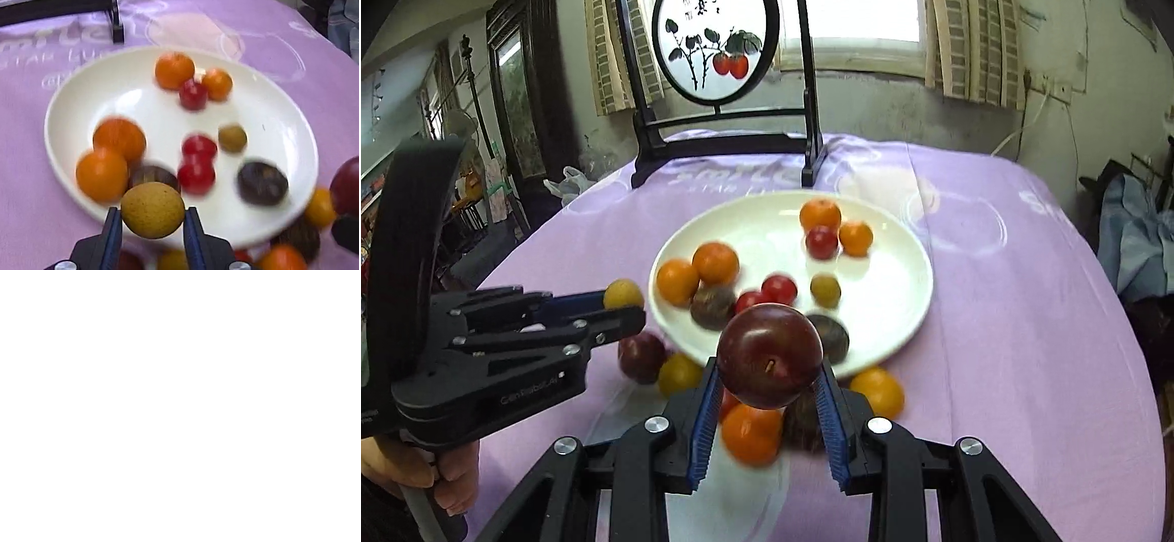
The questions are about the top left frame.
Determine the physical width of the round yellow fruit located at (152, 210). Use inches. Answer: 1.0
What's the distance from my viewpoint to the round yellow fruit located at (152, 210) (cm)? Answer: 11.0
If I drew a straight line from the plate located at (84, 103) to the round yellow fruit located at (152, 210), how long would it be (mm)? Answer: 195
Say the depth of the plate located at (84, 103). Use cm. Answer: 27.8
